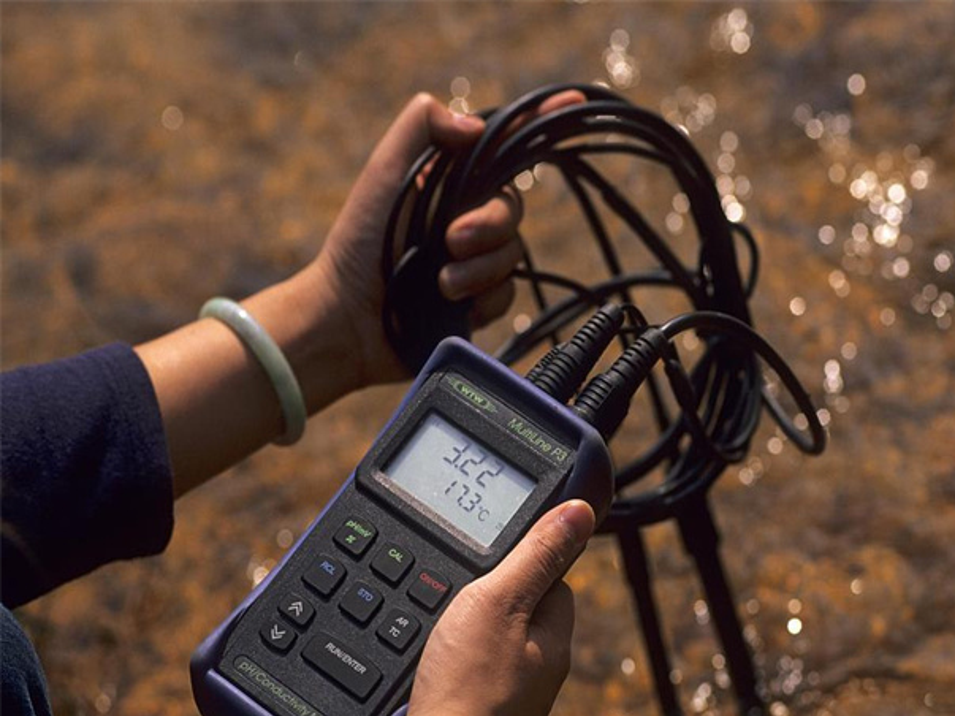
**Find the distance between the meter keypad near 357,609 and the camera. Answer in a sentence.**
Seen from the camera, the meter keypad near 357,609 lies at a depth of 29.8 in.

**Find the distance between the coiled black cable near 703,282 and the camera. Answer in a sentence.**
Seen from the camera, the coiled black cable near 703,282 lies at a depth of 34.4 in.

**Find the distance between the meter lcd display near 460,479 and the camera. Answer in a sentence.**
Seen from the camera, the meter lcd display near 460,479 lies at a depth of 30.4 in.

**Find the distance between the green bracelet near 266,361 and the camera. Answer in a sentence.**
Seen from the camera, the green bracelet near 266,361 lies at a depth of 36.4 in.

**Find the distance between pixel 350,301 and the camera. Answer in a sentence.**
Seen from the camera, pixel 350,301 lies at a depth of 37.4 in.

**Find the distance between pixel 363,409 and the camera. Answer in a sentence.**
Seen from the camera, pixel 363,409 lies at a depth of 44.4 in.

